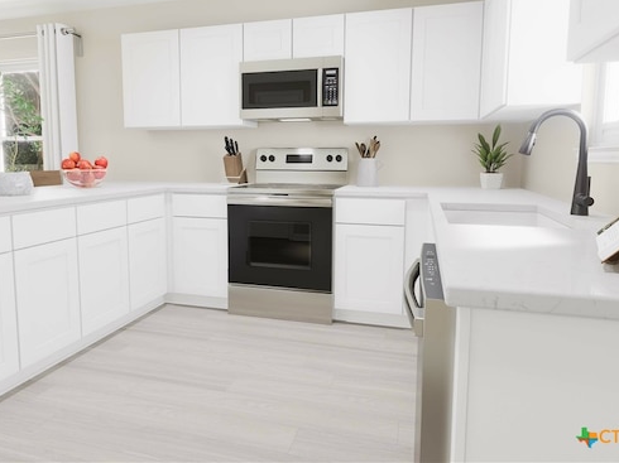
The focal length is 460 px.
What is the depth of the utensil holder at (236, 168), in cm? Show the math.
Edges: (238, 153), (238, 183)
True size: about 23.8 cm
Size in the image = 183 - 153 = 30 px
Distance from the camera = focal length * true size / size in the image = 460 * 23.8 / 30 = 364.9 cm
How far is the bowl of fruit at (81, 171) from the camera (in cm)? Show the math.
Edges: (60, 164), (108, 164)
True size: about 31.0 cm
Size in the image = 108 - 60 = 48 px
Distance from the camera = focal length * true size / size in the image = 460 * 31.0 / 48 = 297.1 cm
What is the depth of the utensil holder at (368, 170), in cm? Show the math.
Edges: (367, 158), (367, 186)
True size: about 20.3 cm
Size in the image = 186 - 158 = 28 px
Distance from the camera = focal length * true size / size in the image = 460 * 20.3 / 28 = 333.5 cm
